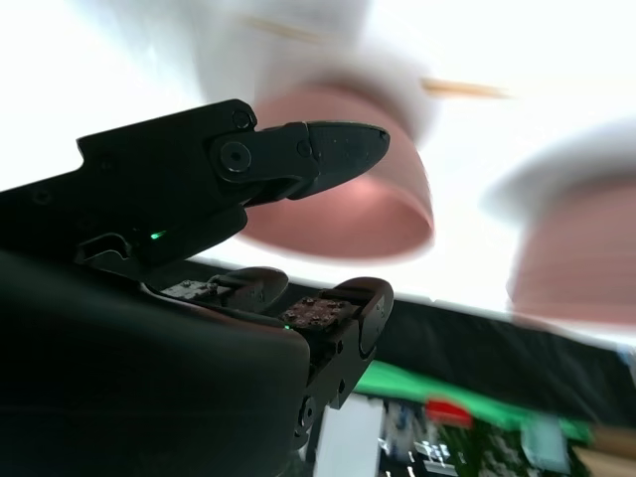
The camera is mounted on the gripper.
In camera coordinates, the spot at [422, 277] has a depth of 17.2 in.
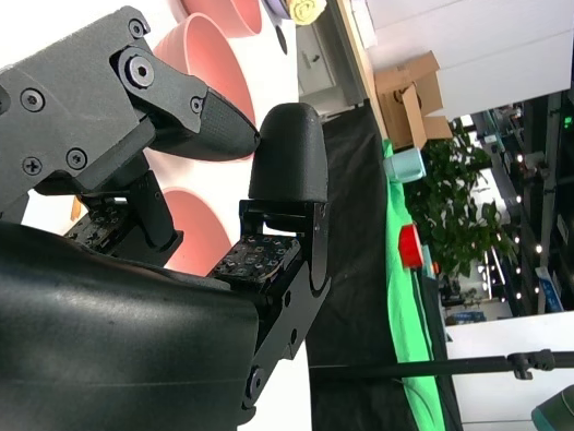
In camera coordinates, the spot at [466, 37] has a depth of 81.9 in.
